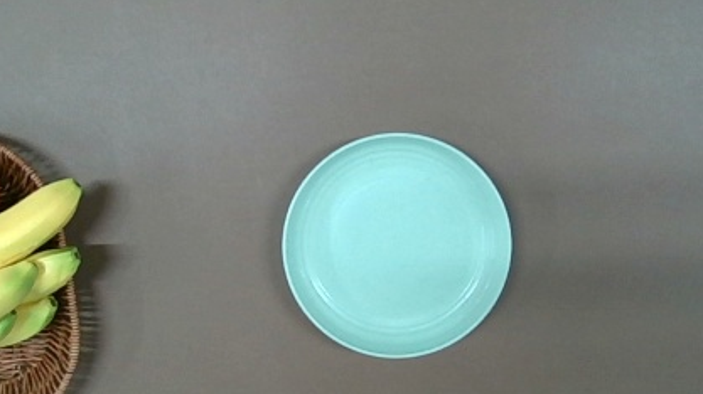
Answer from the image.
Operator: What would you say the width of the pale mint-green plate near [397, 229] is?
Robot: around 19.8 cm
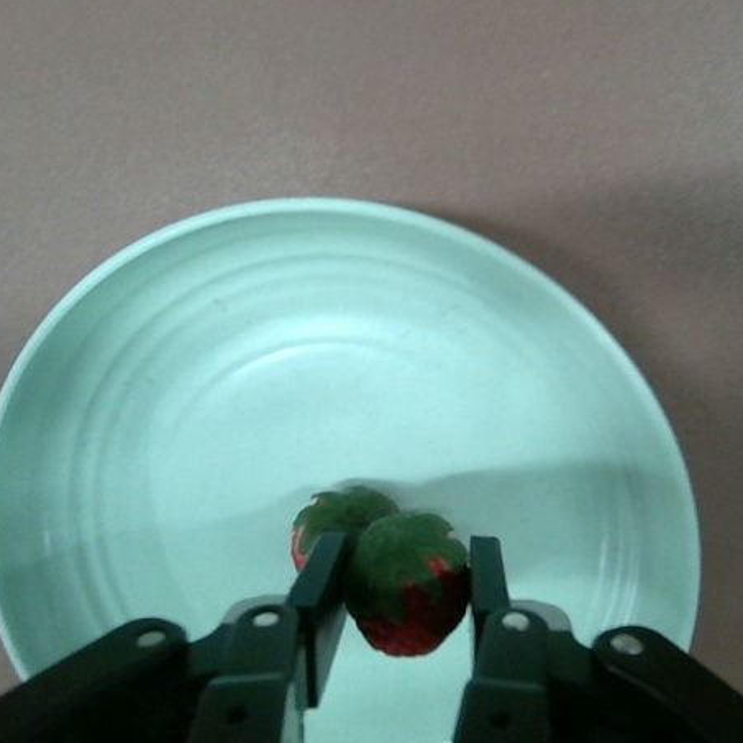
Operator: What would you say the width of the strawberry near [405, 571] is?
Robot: around 2.8 cm
